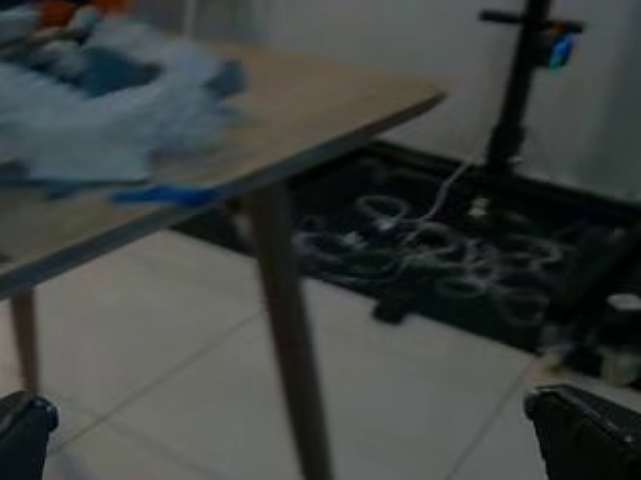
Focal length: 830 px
- Is the distance from the camera to the spot at [560, 476] greater than the distance to the spot at [179, 59]?
= no
- Is the distance from the camera to the spot at [581, 406] greater than the distance to the spot at [171, 154]?
= no
- Is the distance from the camera to the spot at [114, 219] greater than the distance to the spot at [313, 410]?
= no
- Compute the depth of the spot at [337, 144] in camera coordinates. [centimeters] Number only.
= 65.2
- Distance between the spot at [313, 410] and the spot at [560, 476] please
[centimeters] Number only.
= 82.1
